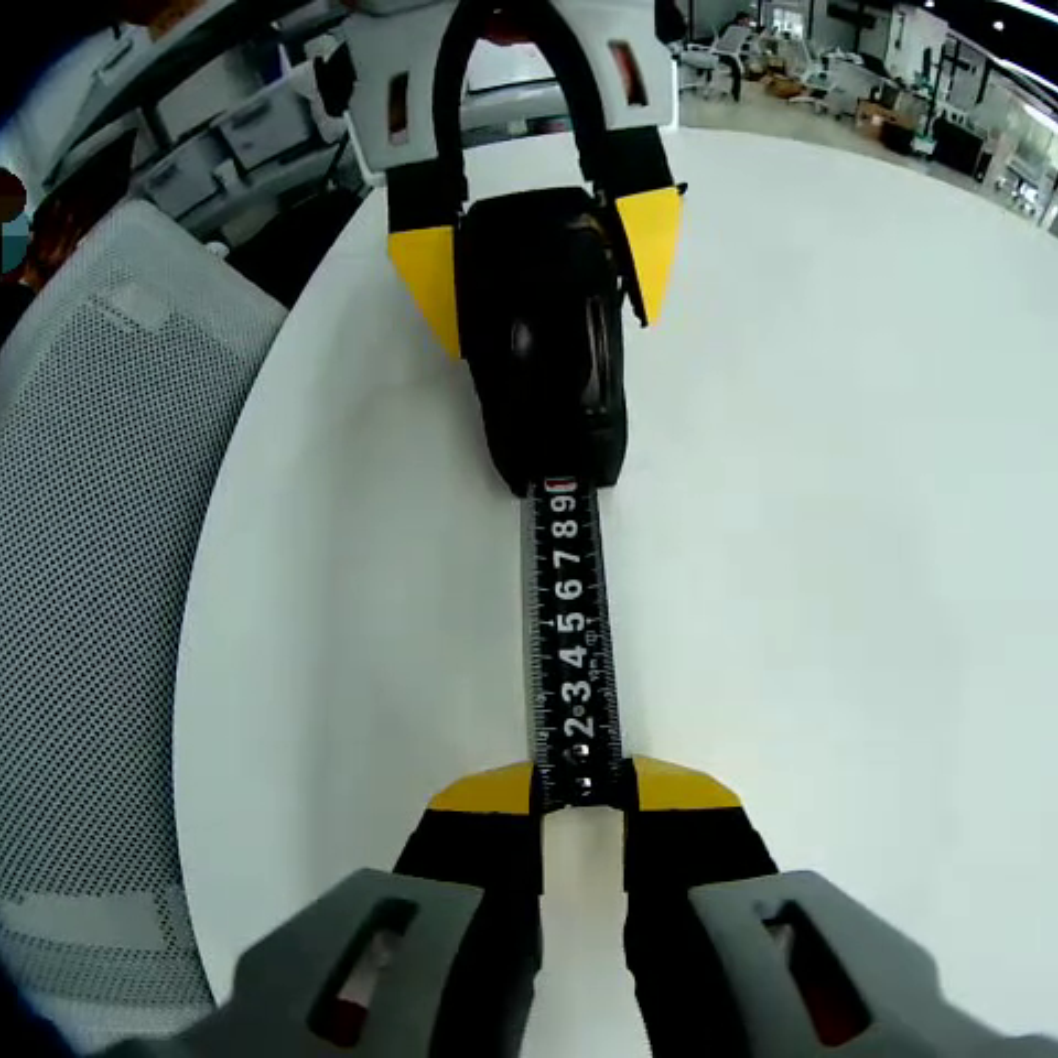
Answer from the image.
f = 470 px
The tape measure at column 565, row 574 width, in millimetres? 23
